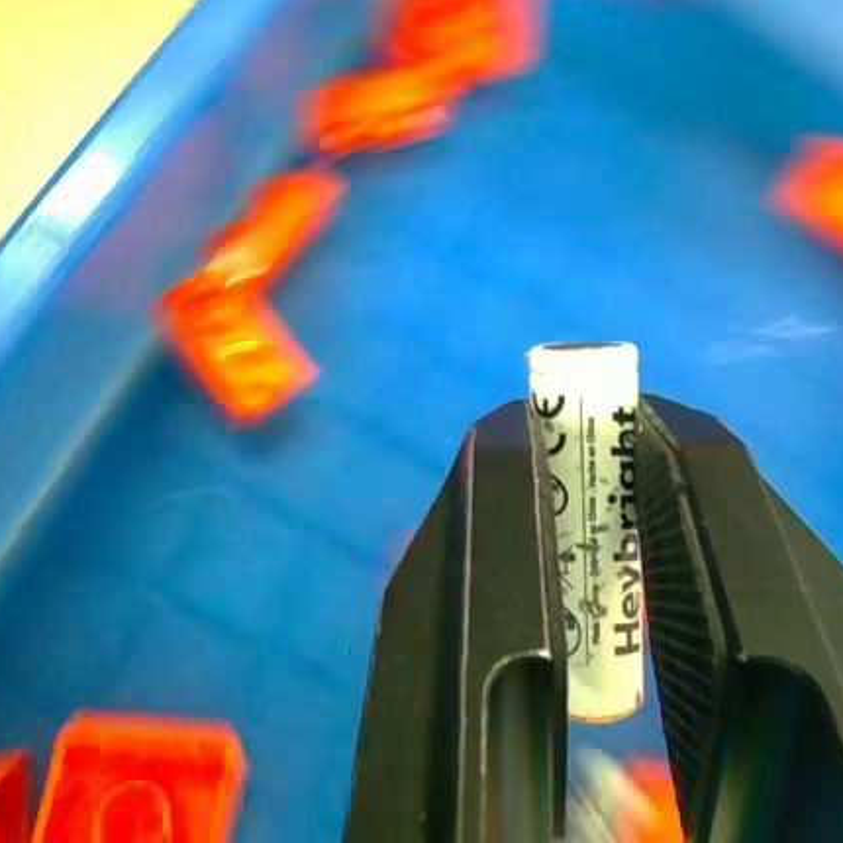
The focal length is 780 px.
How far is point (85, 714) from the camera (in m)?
0.143
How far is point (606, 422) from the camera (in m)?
0.093
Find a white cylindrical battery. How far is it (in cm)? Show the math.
Location: (593, 530)
Endpoints: (583, 346), (590, 722)
Span in pixels = sqrt((590 - 583)^2 + (722 - 346)^2) = 376 px
Physical span ≈ 4.6 cm
Depth = focal length * physical span / span in pixels = 780 * 4.6 / 376 = 9.5 cm
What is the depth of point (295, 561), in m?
0.165
